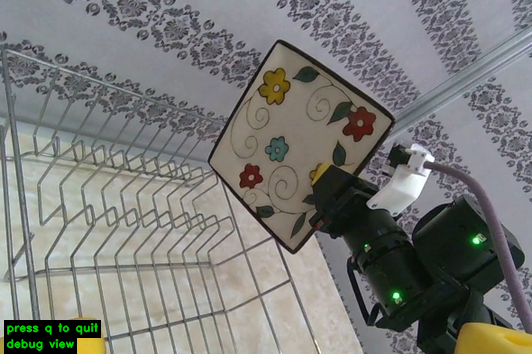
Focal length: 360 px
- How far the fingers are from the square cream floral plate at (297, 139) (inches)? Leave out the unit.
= 15.6
